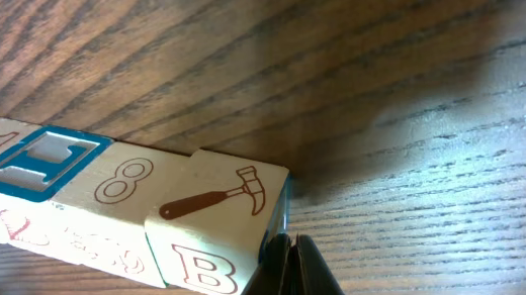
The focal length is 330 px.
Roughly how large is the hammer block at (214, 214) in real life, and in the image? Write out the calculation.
Actual span ≈ 3.8 cm
Edge pixels: (194, 289), (231, 157)
Span in pixels = √((231 - 194)² + (289 - 157)²) = 137 px
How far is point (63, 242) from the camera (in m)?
0.099
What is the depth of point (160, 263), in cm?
8.9
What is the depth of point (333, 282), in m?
0.065
